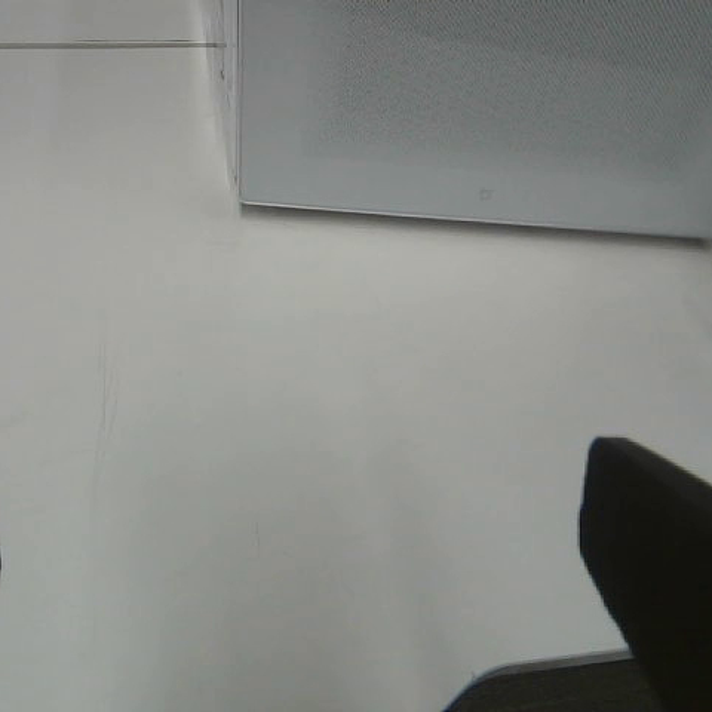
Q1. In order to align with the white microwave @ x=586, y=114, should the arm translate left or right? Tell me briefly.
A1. It's right for the white microwave @ x=586, y=114.

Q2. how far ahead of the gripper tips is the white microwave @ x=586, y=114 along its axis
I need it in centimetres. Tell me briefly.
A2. About 39.4 centimeters.

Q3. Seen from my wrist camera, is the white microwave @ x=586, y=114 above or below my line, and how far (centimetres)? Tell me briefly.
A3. 2.9 centimeters up in the wrist view.

